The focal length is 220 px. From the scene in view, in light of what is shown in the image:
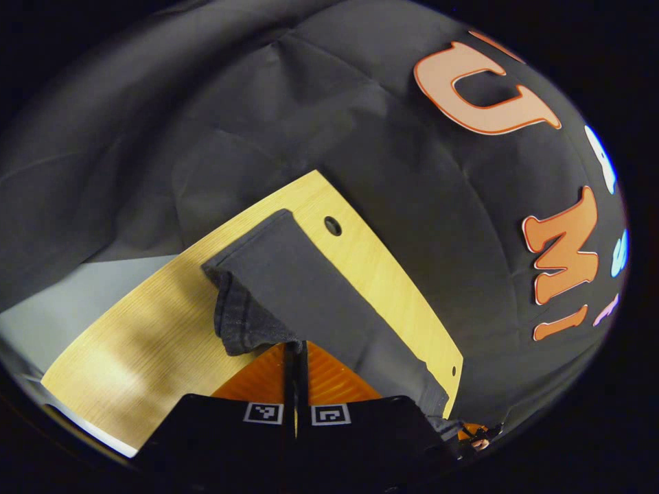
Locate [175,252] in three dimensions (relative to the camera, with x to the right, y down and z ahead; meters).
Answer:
(-0.695, 0.025, 0.820)

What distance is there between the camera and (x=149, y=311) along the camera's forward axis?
170mm

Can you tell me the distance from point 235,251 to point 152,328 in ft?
0.557

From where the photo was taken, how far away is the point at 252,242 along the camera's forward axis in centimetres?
32.4

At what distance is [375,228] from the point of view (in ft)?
2.142

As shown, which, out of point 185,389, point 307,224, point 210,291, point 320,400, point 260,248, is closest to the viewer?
point 320,400

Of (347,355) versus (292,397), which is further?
(347,355)

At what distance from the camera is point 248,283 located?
0.288 meters

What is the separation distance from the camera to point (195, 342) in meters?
0.193

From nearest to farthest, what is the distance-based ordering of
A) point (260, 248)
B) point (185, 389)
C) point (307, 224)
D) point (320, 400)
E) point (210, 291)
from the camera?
point (320, 400), point (185, 389), point (210, 291), point (260, 248), point (307, 224)

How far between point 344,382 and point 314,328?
257mm

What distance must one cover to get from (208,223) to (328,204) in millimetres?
459

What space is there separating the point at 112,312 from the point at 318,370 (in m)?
0.222

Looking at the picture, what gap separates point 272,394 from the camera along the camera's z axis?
0.075 m

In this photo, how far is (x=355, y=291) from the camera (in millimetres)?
456

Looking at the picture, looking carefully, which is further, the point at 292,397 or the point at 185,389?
the point at 185,389

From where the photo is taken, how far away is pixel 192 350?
0.607ft

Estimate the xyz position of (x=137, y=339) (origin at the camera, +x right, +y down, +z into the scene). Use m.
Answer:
(-0.195, 0.112, 0.144)

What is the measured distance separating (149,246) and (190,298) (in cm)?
76.8

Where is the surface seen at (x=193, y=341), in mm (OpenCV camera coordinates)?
(-150, 123, 191)

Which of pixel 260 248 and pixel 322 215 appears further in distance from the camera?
pixel 322 215

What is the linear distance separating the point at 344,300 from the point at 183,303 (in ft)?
0.958

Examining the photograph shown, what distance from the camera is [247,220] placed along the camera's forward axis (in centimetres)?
34.2
